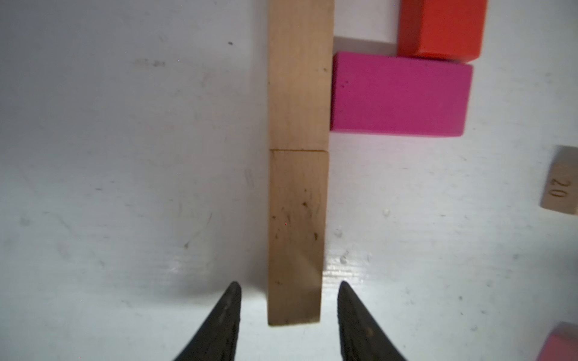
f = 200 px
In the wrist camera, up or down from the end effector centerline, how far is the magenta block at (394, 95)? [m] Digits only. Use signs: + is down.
-0.078
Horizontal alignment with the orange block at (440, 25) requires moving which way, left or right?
right
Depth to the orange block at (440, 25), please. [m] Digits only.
0.081
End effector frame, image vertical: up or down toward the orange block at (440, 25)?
up
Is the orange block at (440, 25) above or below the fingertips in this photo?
above
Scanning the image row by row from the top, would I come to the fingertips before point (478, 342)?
yes
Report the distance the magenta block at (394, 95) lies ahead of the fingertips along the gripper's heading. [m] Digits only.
0.026
